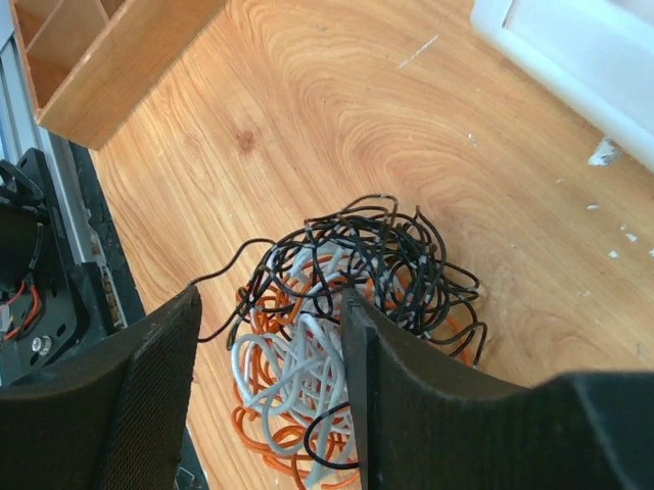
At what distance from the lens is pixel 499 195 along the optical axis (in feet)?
0.591

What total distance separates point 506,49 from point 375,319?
114 millimetres

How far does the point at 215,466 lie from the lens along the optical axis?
214 mm

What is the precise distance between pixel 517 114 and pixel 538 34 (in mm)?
39

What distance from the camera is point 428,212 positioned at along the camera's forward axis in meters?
0.193

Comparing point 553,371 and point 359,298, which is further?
point 553,371

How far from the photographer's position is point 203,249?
252mm

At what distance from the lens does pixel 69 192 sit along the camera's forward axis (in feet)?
1.123

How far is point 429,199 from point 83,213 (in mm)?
277

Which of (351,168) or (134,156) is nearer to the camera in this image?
(351,168)

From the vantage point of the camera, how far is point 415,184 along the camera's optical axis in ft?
0.650

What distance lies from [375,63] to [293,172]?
6.8 centimetres

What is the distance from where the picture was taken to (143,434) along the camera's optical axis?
0.282 ft

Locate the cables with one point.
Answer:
(305, 352)

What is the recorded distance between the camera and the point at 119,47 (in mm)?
281

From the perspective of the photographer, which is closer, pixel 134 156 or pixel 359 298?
pixel 359 298

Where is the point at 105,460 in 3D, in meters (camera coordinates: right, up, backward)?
(-0.036, -0.035, -0.068)

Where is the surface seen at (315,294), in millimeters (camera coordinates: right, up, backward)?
(-5, -18, -160)
